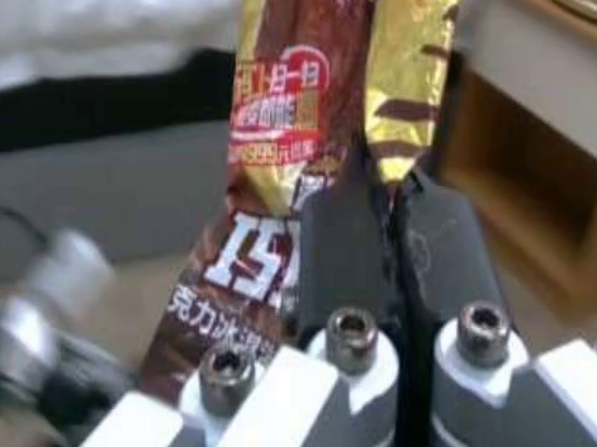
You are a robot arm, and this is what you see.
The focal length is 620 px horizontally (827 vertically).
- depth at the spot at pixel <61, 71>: 912 millimeters
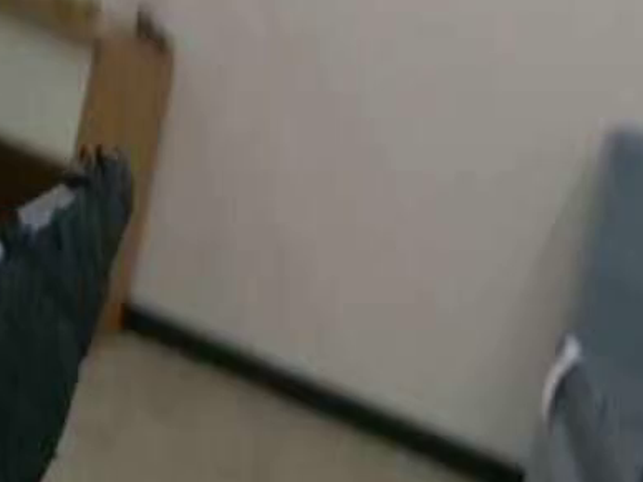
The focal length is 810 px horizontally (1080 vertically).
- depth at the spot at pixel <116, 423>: 1326 millimeters
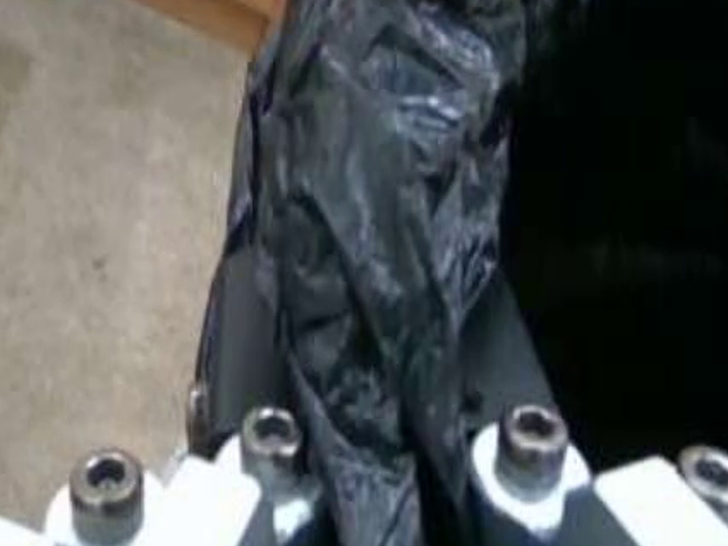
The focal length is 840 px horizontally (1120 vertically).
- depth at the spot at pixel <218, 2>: 1113 millimeters
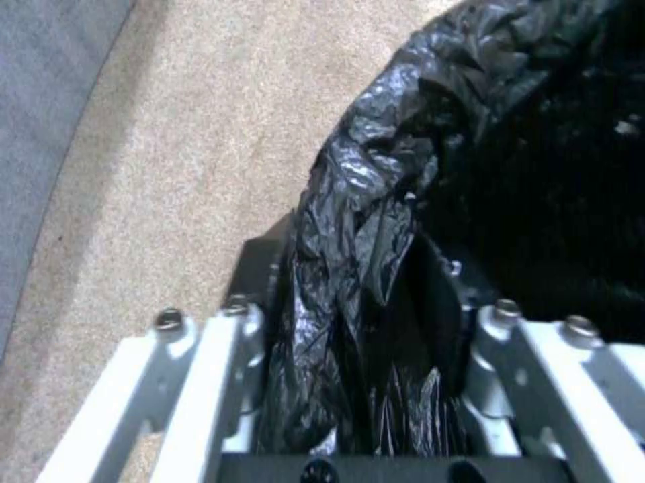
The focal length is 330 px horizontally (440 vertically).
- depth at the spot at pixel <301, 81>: 411 millimeters
